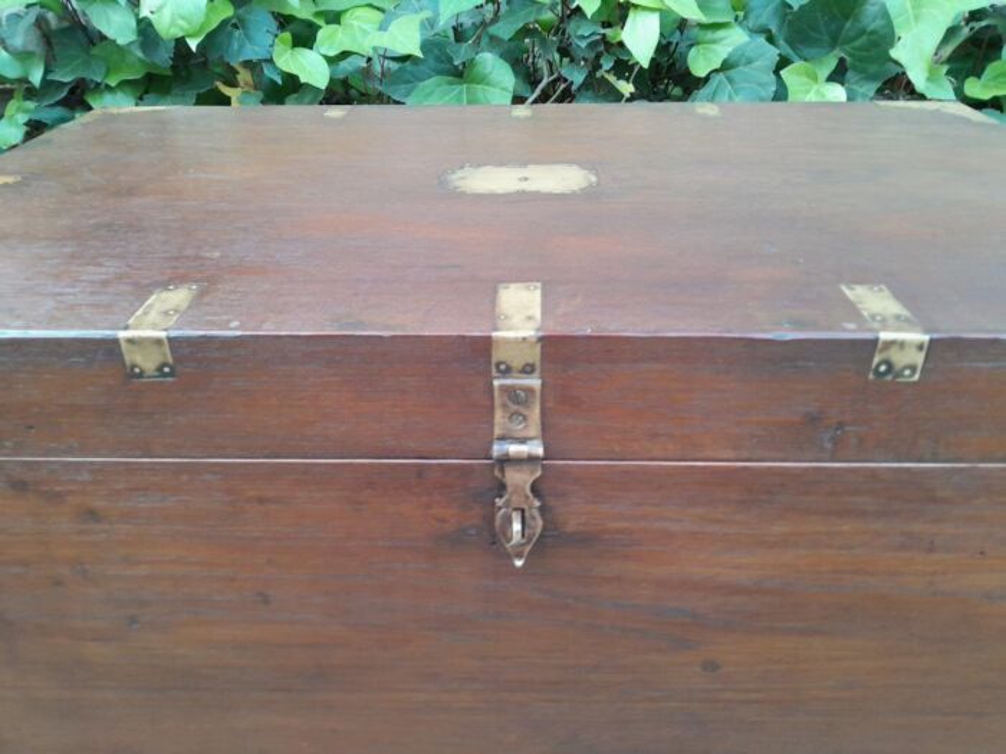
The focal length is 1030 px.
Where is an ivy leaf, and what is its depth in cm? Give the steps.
Pixel: (470, 85)
Edges: (407, 99), (512, 75)
Span in pixels = √((512 - 407)² + (99 - 75)²) = 108 px
Physical span ≈ 9.0 cm
Distance = focal length · physical span / span in pixels = 1030 · 9.0 / 108 = 85.8 cm
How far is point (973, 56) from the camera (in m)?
0.91
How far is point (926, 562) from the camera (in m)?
0.50
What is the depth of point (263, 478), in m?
0.49
